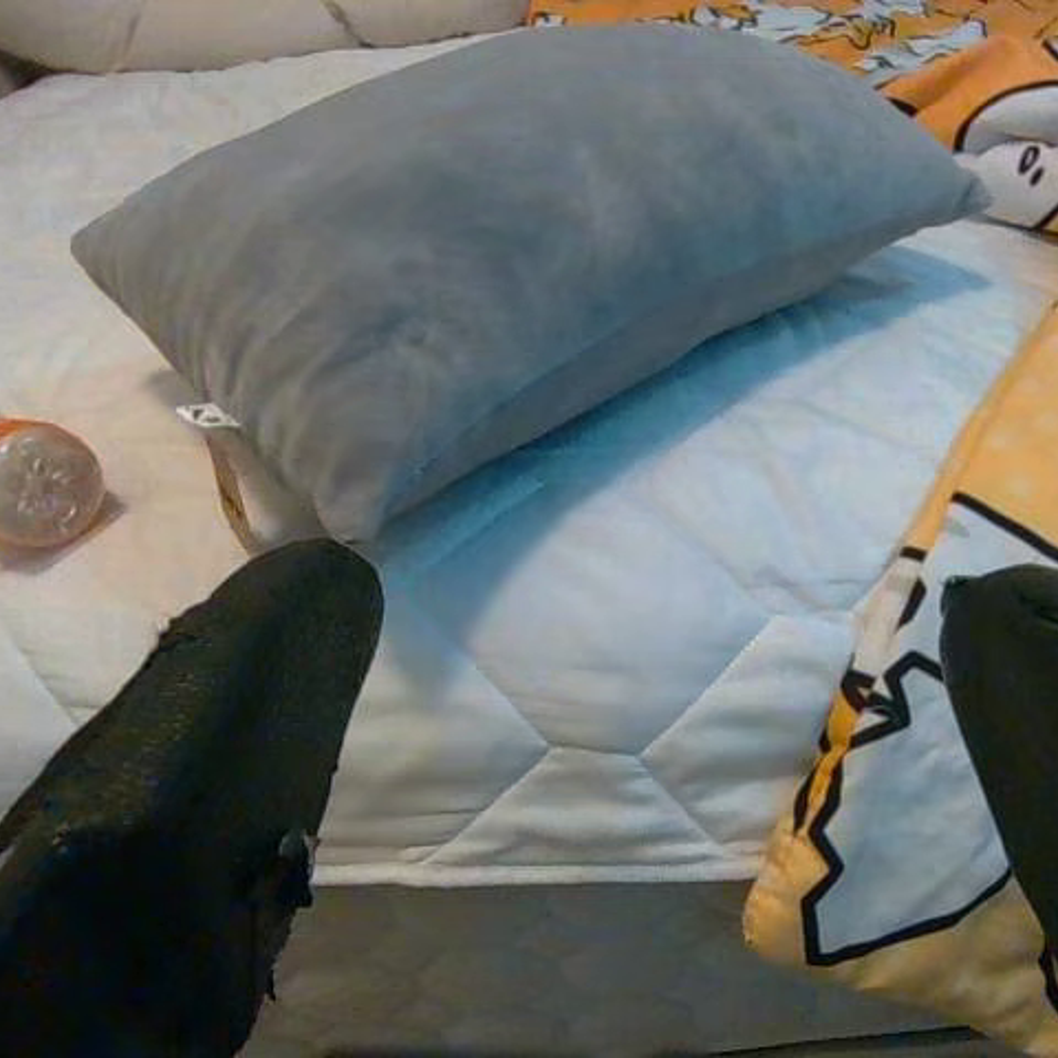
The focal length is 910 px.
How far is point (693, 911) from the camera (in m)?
0.403
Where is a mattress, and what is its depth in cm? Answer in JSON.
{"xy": [618, 638], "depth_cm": 36.8}
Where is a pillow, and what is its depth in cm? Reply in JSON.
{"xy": [408, 276], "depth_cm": 32.1}
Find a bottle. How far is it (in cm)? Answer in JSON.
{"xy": [20, 479], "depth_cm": 38.5}
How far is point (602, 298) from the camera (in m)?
0.364
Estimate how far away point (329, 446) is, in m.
0.307
